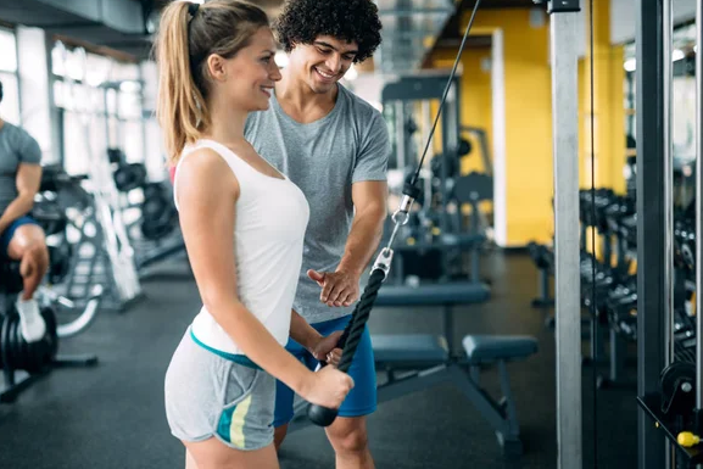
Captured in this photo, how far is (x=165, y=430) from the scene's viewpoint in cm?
311

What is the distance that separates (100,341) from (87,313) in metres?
0.20

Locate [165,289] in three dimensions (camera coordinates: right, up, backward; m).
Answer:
(-1.55, -0.46, -6.52)

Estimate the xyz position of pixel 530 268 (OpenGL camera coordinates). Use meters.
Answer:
(1.63, -0.31, -7.14)

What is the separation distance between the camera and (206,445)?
3.61ft

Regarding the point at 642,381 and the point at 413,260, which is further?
the point at 413,260

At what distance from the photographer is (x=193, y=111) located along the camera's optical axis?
1.11m

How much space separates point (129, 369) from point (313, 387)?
3185mm

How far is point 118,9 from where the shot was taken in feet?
24.4

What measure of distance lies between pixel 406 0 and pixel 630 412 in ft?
13.9

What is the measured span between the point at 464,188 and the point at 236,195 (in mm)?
5427

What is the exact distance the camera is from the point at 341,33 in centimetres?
154

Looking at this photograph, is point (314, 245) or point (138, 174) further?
point (138, 174)

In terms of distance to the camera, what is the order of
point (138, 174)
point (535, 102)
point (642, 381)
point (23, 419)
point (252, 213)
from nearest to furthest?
point (252, 213), point (642, 381), point (23, 419), point (138, 174), point (535, 102)

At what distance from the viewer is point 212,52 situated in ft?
3.58

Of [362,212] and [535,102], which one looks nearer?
[362,212]

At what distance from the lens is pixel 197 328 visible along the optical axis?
44.7 inches

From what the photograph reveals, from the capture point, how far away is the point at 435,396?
11.5ft

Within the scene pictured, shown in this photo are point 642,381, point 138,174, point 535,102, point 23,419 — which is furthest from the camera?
point 535,102

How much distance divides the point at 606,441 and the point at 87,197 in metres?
3.42

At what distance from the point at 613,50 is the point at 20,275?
5.17m

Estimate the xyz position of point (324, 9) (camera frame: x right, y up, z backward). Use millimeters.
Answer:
(-53, 448, -1557)

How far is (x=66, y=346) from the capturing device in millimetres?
4589
